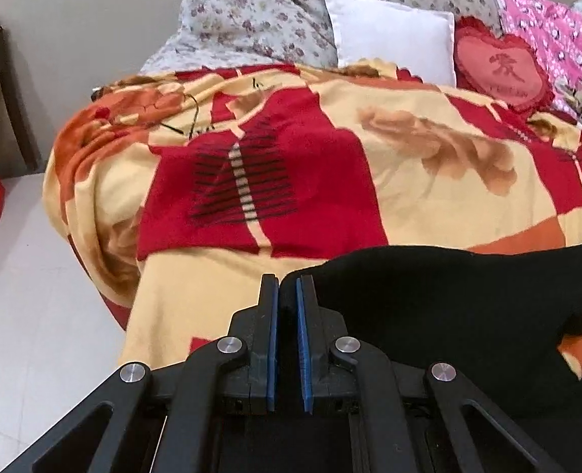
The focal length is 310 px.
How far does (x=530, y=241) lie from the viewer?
0.27m

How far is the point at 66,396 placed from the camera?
1.914ft

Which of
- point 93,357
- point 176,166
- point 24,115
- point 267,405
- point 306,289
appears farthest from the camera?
point 24,115

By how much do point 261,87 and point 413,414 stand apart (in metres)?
0.55

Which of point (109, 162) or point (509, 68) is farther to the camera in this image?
point (509, 68)

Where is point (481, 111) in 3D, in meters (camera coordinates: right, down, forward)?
(0.346, -0.215, 0.451)

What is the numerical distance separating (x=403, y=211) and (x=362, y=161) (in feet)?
0.21

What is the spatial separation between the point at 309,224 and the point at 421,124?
0.654ft

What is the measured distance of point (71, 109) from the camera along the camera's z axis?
1070 millimetres

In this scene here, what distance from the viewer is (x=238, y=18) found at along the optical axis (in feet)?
2.23

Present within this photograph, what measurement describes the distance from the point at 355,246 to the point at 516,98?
862 mm

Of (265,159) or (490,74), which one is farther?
(490,74)

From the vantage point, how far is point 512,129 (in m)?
0.43

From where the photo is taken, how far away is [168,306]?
0.758 feet

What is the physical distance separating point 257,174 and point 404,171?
150mm

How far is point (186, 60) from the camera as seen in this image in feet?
2.24

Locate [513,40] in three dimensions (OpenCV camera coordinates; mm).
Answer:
(798, -662, 721)

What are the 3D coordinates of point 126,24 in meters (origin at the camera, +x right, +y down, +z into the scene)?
(-0.636, -0.802, 0.866)

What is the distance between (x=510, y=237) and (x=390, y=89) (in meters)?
0.29

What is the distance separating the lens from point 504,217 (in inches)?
11.30

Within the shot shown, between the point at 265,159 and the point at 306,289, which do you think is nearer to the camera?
the point at 306,289

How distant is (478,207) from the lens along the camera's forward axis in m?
0.29

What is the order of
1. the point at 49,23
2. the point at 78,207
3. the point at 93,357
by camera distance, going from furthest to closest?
the point at 49,23, the point at 93,357, the point at 78,207
